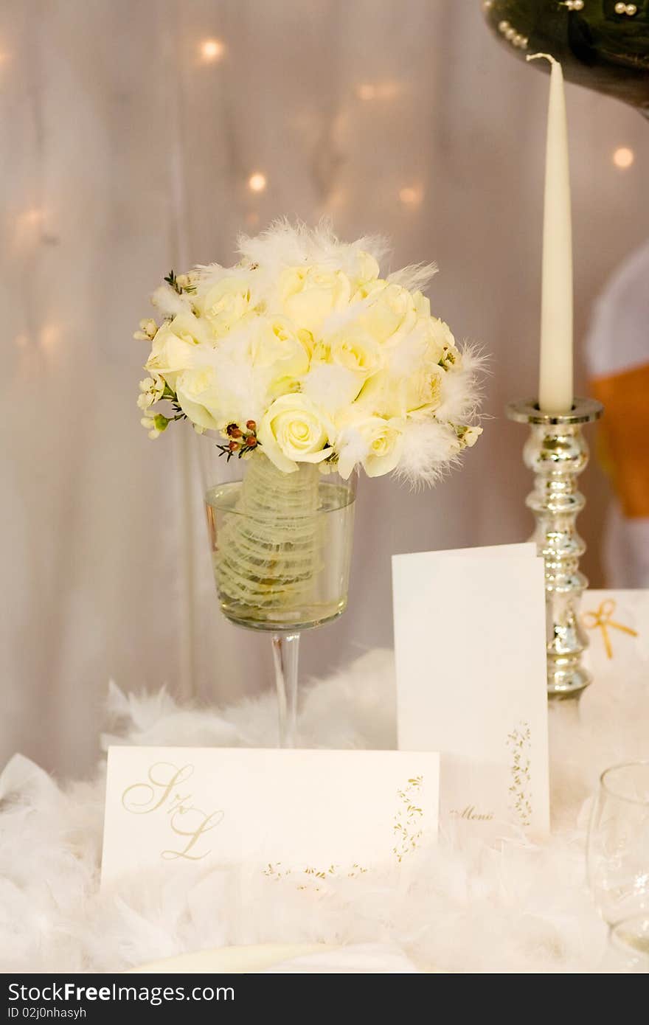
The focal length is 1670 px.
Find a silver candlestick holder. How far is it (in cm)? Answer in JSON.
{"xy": [560, 530], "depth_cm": 118.1}
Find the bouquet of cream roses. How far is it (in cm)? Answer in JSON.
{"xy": [310, 359], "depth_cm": 99.2}
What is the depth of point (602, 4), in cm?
113.1
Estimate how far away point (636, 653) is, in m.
1.360
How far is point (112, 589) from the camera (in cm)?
151.4
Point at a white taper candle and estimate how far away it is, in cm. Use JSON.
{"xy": [554, 256], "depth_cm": 112.5}
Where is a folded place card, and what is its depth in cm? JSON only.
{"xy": [268, 809], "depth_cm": 102.9}
